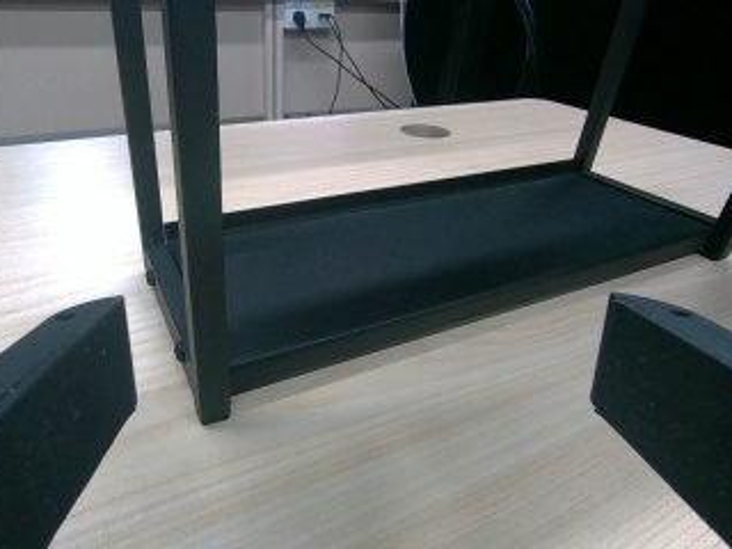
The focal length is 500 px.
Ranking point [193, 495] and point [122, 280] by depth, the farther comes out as point [122, 280].
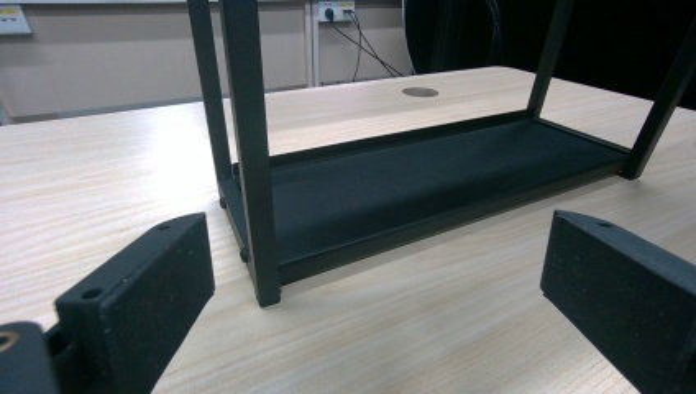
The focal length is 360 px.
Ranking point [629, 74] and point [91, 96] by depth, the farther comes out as point [91, 96].
